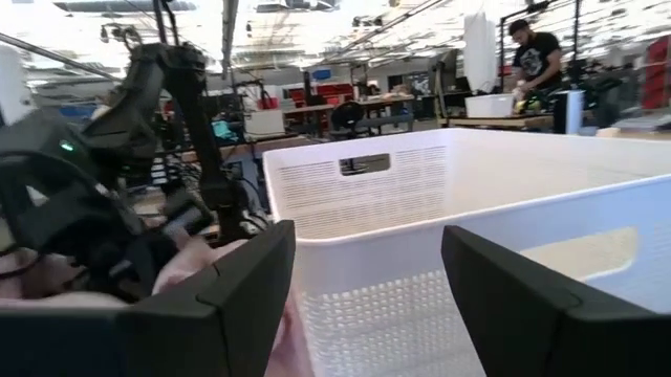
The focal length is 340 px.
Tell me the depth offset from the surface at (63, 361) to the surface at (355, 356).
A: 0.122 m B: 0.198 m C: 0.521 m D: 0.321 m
A

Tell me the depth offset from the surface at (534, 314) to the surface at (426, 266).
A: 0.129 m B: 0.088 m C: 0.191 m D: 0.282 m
B

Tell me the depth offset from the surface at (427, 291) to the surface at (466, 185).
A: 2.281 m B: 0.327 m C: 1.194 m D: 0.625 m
B

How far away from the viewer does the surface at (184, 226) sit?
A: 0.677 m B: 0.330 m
B

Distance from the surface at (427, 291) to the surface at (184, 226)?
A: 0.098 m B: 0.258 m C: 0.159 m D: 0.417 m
B

